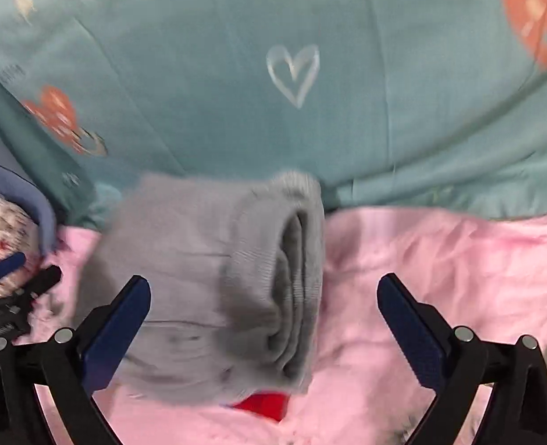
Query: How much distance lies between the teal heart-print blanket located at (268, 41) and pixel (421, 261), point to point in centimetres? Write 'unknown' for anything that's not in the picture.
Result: 22.9 centimeters.
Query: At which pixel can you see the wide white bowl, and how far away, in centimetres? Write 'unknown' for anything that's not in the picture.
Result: unknown
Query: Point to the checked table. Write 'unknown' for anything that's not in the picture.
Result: unknown
